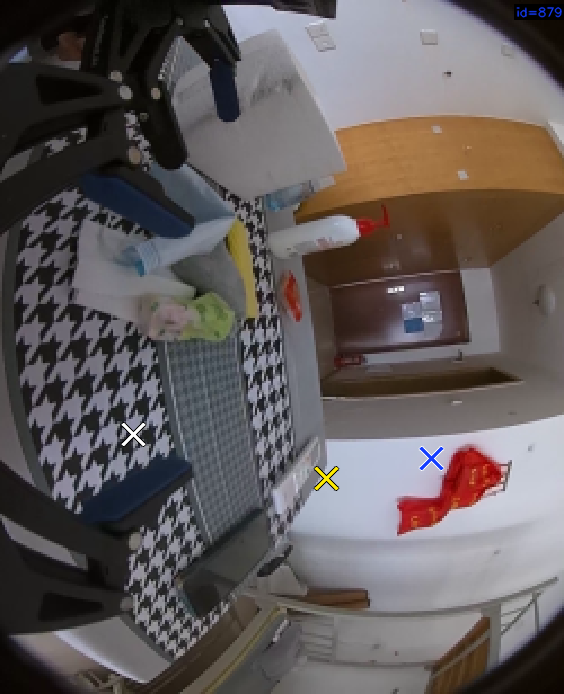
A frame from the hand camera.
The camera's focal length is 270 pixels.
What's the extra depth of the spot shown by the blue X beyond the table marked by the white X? 90.5 centimetres
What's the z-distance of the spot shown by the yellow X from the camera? 134.5 centimetres
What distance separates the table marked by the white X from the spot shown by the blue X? 138.8 centimetres
